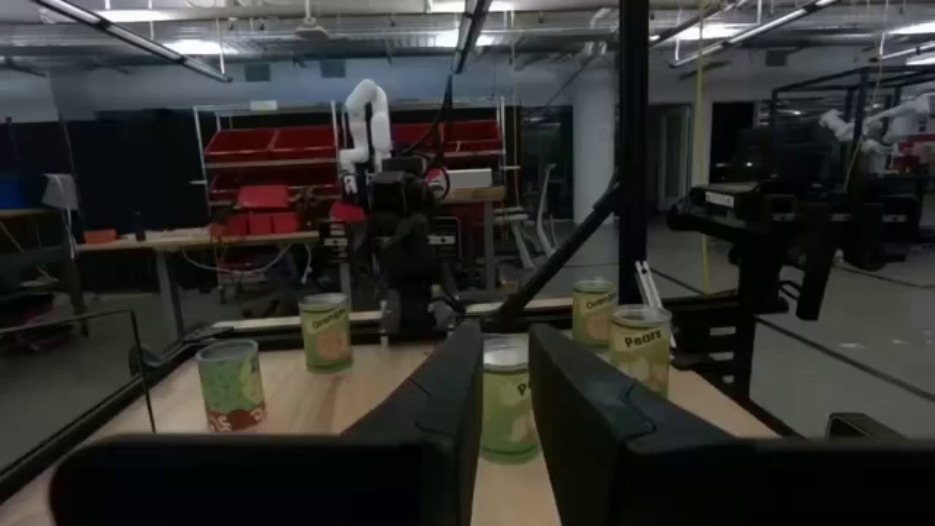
> Estimate how far from the lens the yellowish-green can located at (x=507, y=437) is. [inches] Use a full sentence.
In this image, the depth of the yellowish-green can located at (x=507, y=437) is roughly 17.3 in.
> In camera terms, does the TCP go up or down to point at the yellowish-green can located at (x=507, y=437)? Use a full sentence.
In my own camera frame, to point at the yellowish-green can located at (x=507, y=437) I have to go down.
